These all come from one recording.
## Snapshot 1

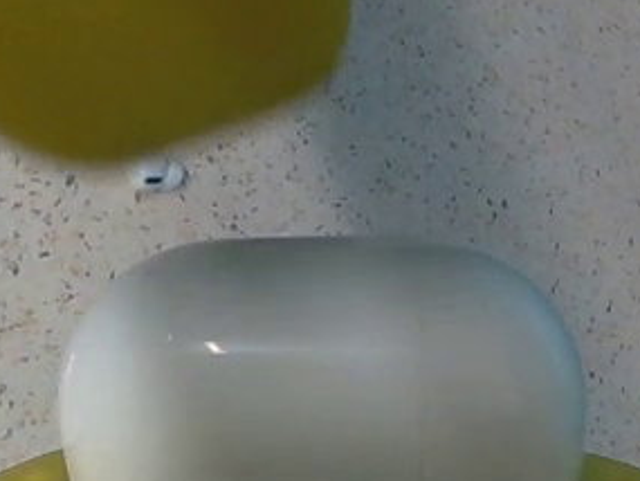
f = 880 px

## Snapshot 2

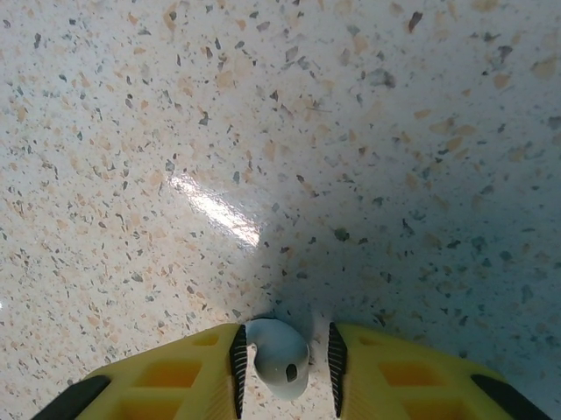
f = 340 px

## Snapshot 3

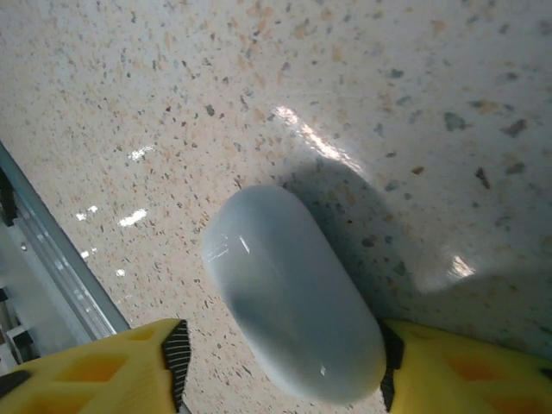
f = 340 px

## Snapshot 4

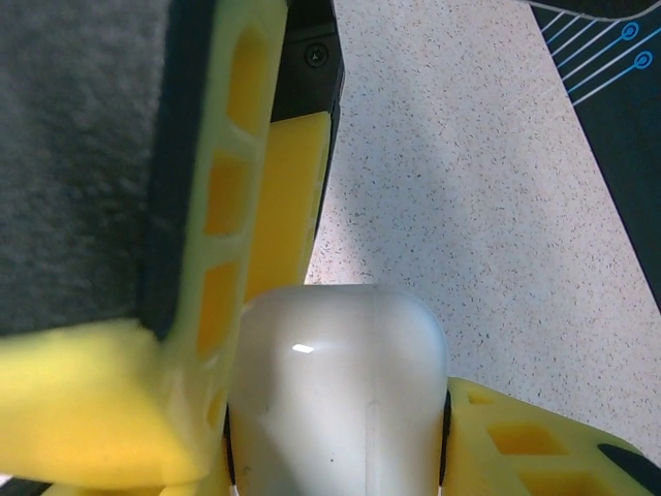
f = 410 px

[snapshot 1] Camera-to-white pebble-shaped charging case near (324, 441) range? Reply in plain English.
It's roughly 6.5 cm from the lens.
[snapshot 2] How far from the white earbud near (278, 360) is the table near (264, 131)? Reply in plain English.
Roughly 5.8 cm in a straight line.
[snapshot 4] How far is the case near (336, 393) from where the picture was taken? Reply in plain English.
Roughly 6.9 cm.
